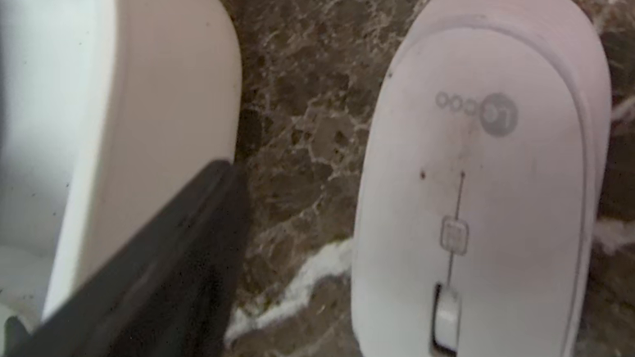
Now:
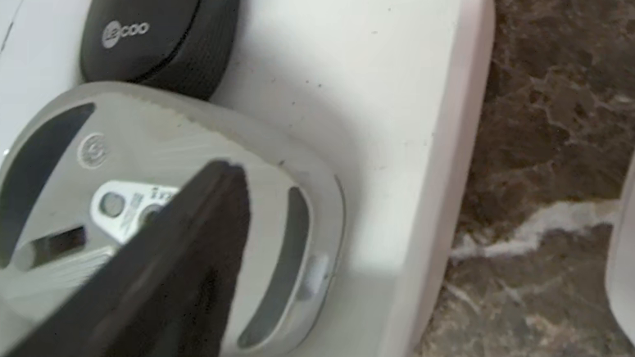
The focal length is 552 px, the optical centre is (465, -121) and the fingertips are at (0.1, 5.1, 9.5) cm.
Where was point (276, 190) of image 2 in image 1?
out of view
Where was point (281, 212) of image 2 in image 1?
out of view
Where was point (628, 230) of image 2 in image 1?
[360, 264]
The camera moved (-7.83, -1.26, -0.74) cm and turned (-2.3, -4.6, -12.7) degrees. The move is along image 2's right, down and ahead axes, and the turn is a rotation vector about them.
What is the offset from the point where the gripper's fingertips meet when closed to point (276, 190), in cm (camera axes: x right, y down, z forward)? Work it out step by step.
In image 1: out of view, so can't triangulate
Depth ≈ 17.1 cm
Right of the camera ≈ -5.9 cm
Down from the camera ≈ 9.0 cm
From the fingertips = (right, down, depth) - fingertips = (-5.9, 9.0, 17.1) - (0.1, 5.1, 9.5) = (-6.0, 3.9, 7.6) cm
Between the fingers? no
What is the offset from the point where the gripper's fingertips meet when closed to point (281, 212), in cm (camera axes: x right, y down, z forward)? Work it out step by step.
In image 1: out of view, so can't triangulate
Depth ≈ 16.9 cm
Right of the camera ≈ -5.7 cm
Down from the camera ≈ 9.5 cm
From the fingertips = (right, down, depth) - fingertips = (-5.7, 9.5, 16.9) - (0.1, 5.1, 9.5) = (-5.8, 4.4, 7.4) cm
Between the fingers? no
